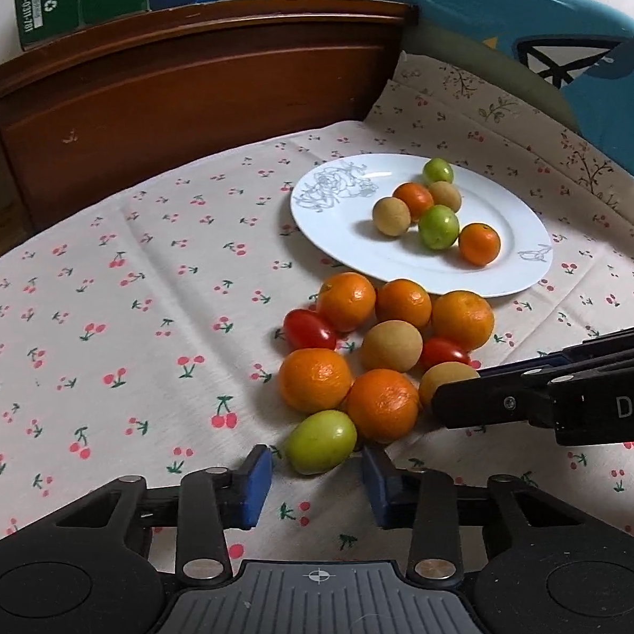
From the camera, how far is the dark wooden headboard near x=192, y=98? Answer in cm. 31.0 cm
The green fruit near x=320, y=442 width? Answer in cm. 3.1 cm
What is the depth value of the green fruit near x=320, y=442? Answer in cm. 15.8 cm
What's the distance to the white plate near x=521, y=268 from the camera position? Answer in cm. 24.5 cm
